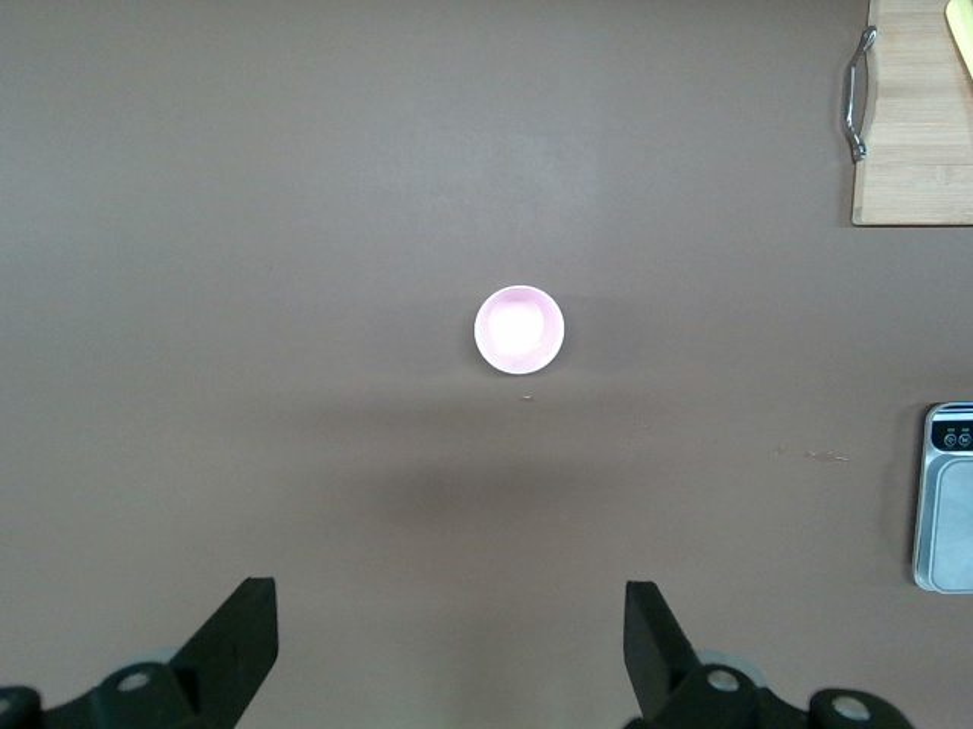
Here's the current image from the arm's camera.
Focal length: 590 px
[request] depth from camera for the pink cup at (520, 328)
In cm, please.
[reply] Approximately 57.7 centimetres.
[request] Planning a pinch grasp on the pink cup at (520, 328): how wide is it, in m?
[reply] Approximately 0.086 metres.
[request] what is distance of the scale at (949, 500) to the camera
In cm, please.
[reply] Approximately 58.3 centimetres.
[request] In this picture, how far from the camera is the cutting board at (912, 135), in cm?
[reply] Approximately 54.9 centimetres.
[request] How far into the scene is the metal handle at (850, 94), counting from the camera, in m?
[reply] Approximately 0.548 metres.
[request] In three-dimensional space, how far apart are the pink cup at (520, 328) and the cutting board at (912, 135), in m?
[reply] Approximately 0.410 metres.
